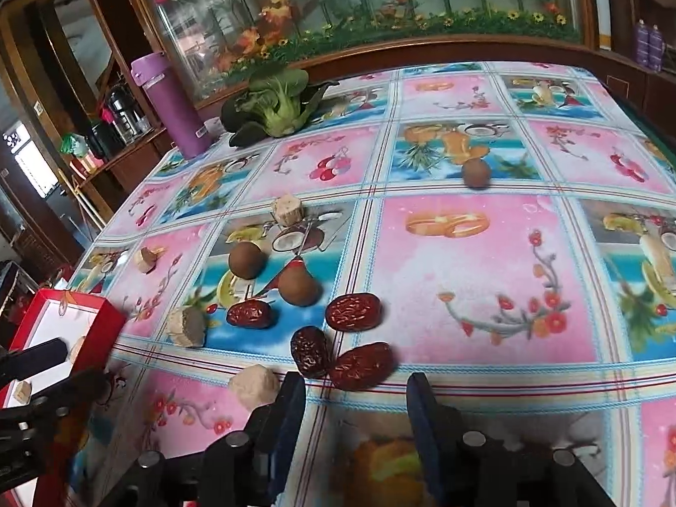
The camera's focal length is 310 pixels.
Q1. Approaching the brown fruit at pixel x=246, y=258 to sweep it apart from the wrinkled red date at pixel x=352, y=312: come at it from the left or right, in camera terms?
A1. Right.

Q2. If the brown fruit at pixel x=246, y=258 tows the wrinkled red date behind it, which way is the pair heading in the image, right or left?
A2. Left.

